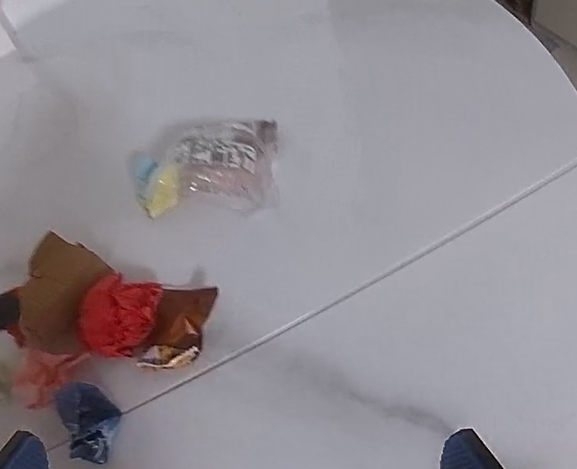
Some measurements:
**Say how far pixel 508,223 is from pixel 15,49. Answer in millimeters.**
Best guess: 793 millimeters.

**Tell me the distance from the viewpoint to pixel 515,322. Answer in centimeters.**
I'd estimate 28.2 centimeters.

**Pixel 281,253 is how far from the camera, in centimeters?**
Pixel 281,253 sits about 33.8 centimeters away.

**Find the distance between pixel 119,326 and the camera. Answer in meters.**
Looks like 0.290 meters.

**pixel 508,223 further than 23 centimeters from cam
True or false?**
True.

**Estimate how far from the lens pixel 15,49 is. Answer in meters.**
Looks like 0.695 meters.

